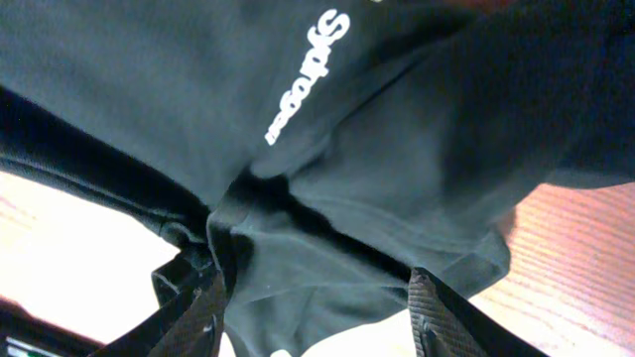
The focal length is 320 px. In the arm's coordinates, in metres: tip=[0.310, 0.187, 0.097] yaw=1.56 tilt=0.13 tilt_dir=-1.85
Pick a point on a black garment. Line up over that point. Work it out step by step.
Black garment: at (351, 193)
Going straight down, the gripper lands at: (333, 189)
Error right in the picture ~ 0.009 m
Error up in the picture ~ -0.002 m
Picture right, in the arm's axes = (cos(yaw), sin(yaw)) = (cos(1.56), sin(1.56)) = (0.011, 1.000)
Picture up, in the arm's axes = (-sin(yaw), cos(yaw)) = (-1.000, 0.011)
Move = error right * picture right + error up * picture up = 0.009 * (0.011, 1.000) + (-0.002) * (-1.000, 0.011) = (0.002, 0.009) m
Goal = tip + move = (0.310, 0.187) + (0.002, 0.009) = (0.312, 0.196) m
Distance to move = sqrt(0.002**2 + 0.009**2) = 0.009 m
Lined up to begin with (within 0.02 m)? 0.009 < 0.02, so yes
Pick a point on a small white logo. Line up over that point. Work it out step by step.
Small white logo: at (327, 33)
Going straight down, the gripper lands at: (333, 189)
Error right in the picture ~ -0.005 m
Error up in the picture ~ 0.073 m
Picture right, in the arm's axes = (cos(yaw), sin(yaw)) = (cos(1.56), sin(1.56)) = (0.011, 1.000)
Picture up, in the arm's axes = (-sin(yaw), cos(yaw)) = (-1.000, 0.011)
Move = error right * picture right + error up * picture up = -0.005 * (0.011, 1.000) + 0.073 * (-1.000, 0.011) = (-0.073, -0.004) m
Goal = tip + move = (0.310, 0.187) + (-0.073, -0.004) = (0.237, 0.183) m
Distance to move = sqrt((-0.073)**2 + (-0.004)**2) = 0.073 m
Lined up to begin with (within 0.02 m)? 0.073 >= 0.02, so no
